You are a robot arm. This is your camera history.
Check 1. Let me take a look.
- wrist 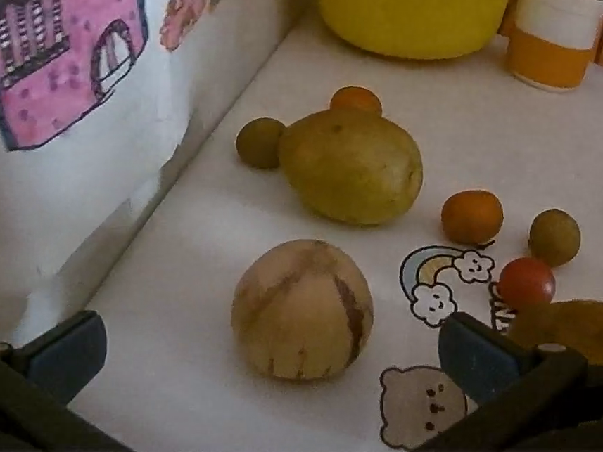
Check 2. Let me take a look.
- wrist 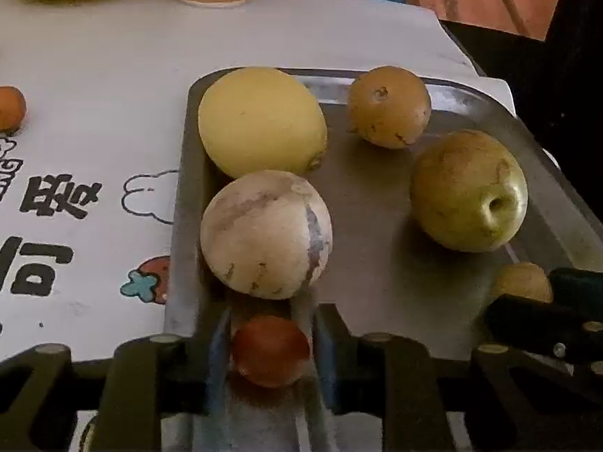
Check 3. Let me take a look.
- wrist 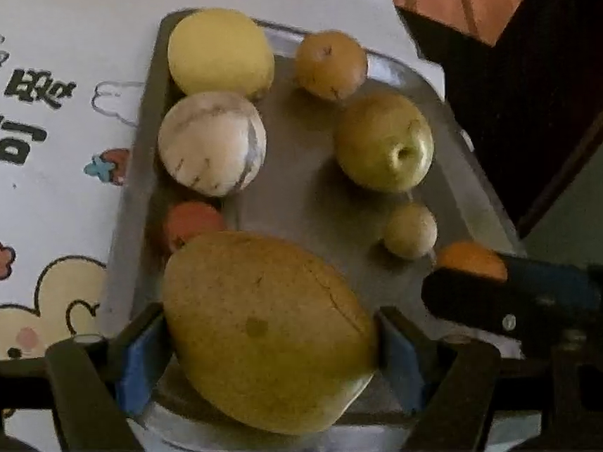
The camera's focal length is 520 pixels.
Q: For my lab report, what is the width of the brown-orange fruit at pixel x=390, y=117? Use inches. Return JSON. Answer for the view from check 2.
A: {"estimate_in": 1.9}
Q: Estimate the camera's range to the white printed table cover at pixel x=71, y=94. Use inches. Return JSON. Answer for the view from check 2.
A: {"estimate_in": 12.0}
